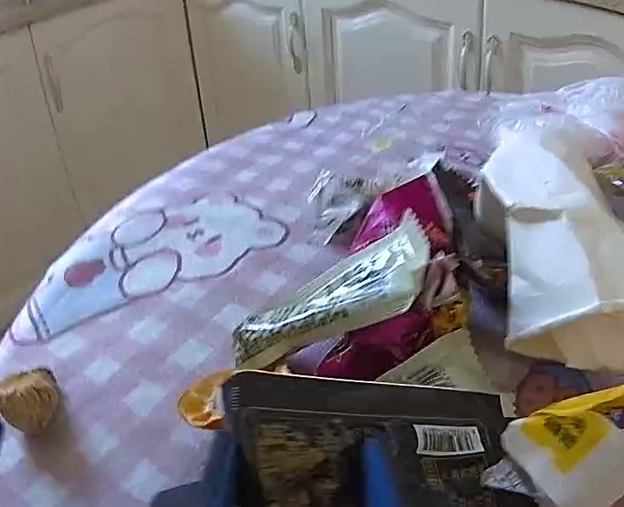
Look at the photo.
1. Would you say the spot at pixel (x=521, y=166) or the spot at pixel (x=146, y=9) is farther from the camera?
spot at pixel (x=146, y=9)
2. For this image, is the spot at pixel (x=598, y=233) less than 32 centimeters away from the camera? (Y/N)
Y
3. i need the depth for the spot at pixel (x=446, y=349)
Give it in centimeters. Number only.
16.6
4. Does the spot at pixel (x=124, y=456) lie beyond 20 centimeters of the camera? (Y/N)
N
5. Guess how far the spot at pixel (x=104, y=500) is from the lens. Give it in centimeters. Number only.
13.7
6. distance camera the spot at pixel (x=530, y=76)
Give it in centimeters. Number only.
81.3
